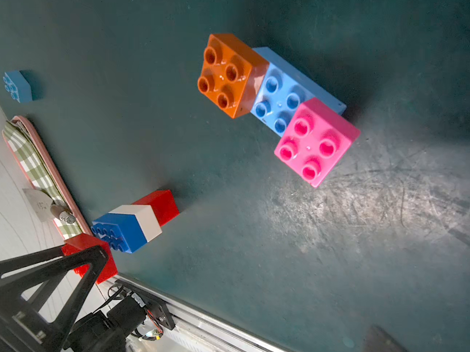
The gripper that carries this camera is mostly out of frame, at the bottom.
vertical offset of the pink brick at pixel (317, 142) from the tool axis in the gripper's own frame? The gripper's vertical error to the pink brick at pixel (317, 142), expressed in its own frame, is 5.9 centimetres up.
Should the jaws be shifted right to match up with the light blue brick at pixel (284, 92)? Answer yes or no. Yes
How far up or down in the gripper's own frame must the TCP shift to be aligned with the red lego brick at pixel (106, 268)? It's 7.0 centimetres down.
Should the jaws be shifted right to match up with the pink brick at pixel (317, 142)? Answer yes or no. Yes
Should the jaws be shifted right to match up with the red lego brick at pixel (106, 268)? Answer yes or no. No
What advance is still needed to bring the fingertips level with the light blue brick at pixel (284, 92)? 9.7 centimetres in the pointing direction.
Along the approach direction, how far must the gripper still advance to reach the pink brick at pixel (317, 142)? Close to 6.6 centimetres.
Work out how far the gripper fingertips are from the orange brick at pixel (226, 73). Estimated at 12.7 centimetres.
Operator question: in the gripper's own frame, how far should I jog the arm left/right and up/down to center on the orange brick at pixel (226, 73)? It's 0.6 centimetres left and 8.8 centimetres up in the gripper's frame.
